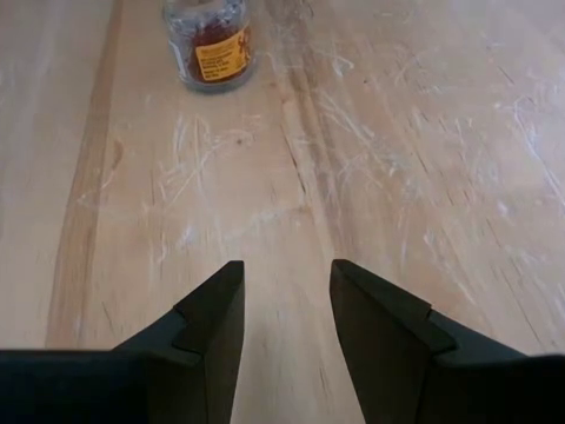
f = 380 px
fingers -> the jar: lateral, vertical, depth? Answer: 3 cm left, then 8 cm up, then 10 cm forward
